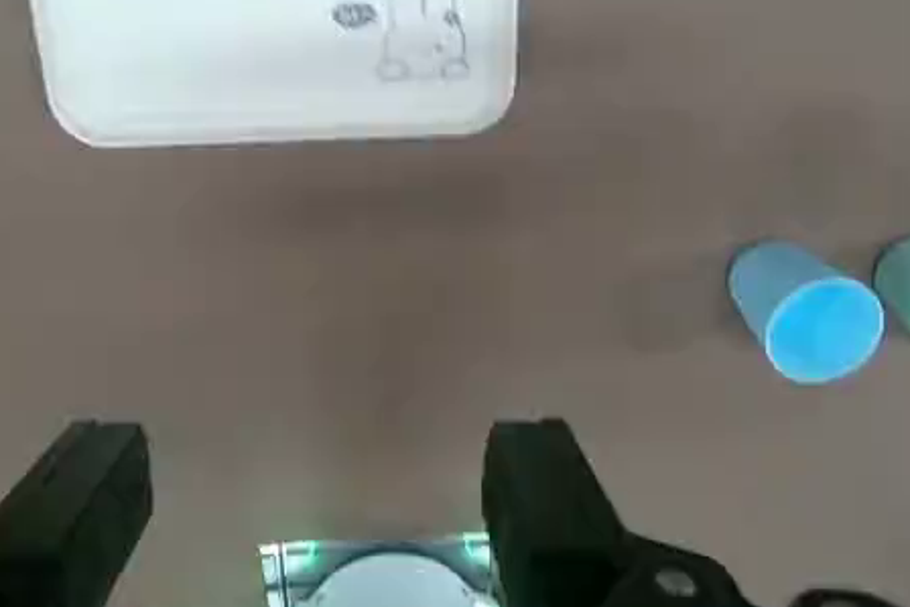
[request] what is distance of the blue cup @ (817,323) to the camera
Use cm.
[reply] 51.6 cm
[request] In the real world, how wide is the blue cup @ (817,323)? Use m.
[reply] 0.069 m
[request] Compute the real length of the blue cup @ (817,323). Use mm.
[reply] 101 mm
